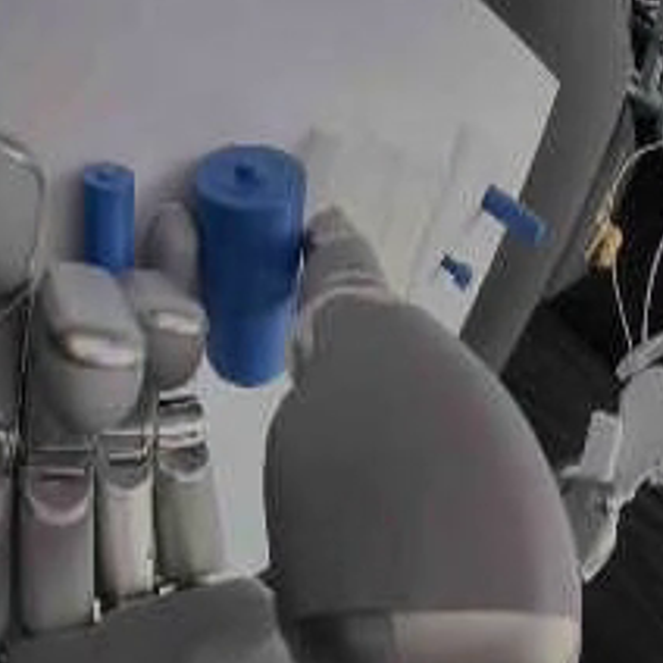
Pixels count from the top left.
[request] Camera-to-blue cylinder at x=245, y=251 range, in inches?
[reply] 4.7
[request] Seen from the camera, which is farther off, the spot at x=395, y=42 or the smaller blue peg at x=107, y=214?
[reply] spot at x=395, y=42
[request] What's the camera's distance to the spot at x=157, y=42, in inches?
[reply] 3.7
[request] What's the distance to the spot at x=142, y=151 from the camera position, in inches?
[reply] 4.1
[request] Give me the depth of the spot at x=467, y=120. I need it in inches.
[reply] 8.8
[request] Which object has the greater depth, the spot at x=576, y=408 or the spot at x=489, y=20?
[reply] spot at x=576, y=408
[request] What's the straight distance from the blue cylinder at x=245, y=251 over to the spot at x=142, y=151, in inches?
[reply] 1.5
